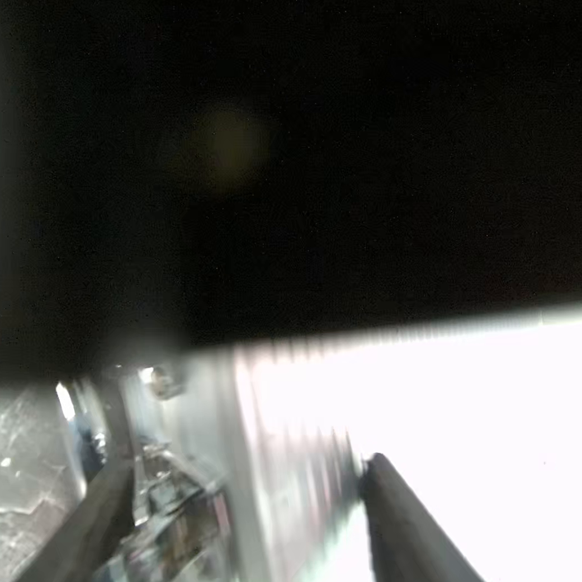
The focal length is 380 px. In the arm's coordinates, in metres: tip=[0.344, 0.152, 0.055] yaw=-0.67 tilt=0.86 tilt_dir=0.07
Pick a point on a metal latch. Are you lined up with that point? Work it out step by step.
Metal latch: pixel (174, 510)
Where the gripper would land if it went straight down: (246, 492)
Error right in the picture ≈ -0.020 m
Error up in the picture ≈ 0.001 m
Picture right, in the arm's axes = (cos(yaw), sin(yaw)) = (cos(-0.67), sin(-0.67)) = (0.784, -0.621)
Picture up, in the arm's axes = (-sin(yaw), cos(yaw)) = (0.621, 0.784)
Move = error right * picture right + error up * picture up = -0.020 * (0.784, -0.621) + 0.001 * (0.621, 0.784) = (-0.015, 0.013) m
Goal = tip + move = (0.344, 0.152) + (-0.015, 0.013) = (0.329, 0.165) m
Length of the move = sqrt((-0.015)^2 + 0.013^2) = 0.01985 m
Lined up (within 0.02 m)? 0.01985 < 0.02, so yes
